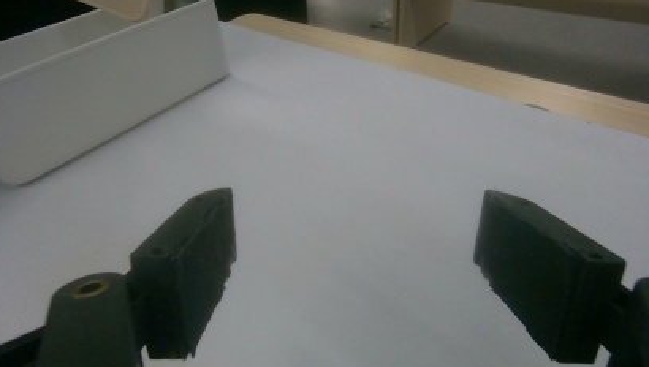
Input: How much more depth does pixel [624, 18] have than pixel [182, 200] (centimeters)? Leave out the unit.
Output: 91.1
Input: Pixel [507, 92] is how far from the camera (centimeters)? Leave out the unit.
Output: 38.6
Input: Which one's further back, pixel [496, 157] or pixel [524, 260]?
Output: pixel [496, 157]
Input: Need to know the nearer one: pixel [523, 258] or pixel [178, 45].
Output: pixel [523, 258]
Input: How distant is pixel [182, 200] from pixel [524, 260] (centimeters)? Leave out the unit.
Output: 26.9
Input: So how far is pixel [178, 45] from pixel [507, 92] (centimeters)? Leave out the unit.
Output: 36.7
